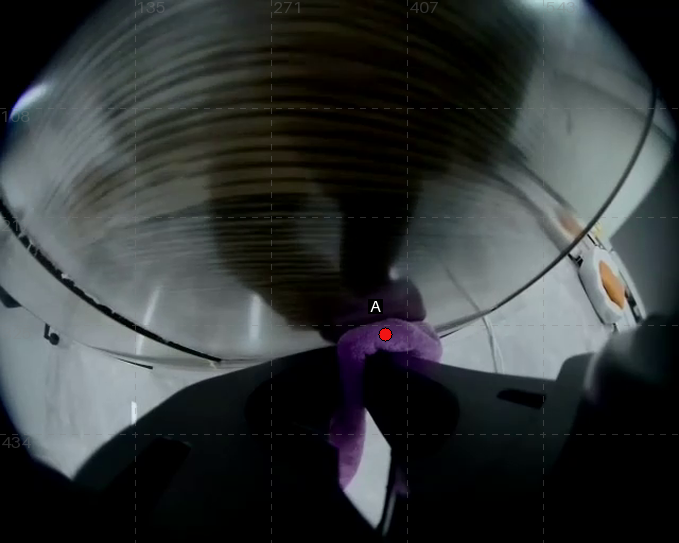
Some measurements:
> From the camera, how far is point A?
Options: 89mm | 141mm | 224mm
89mm
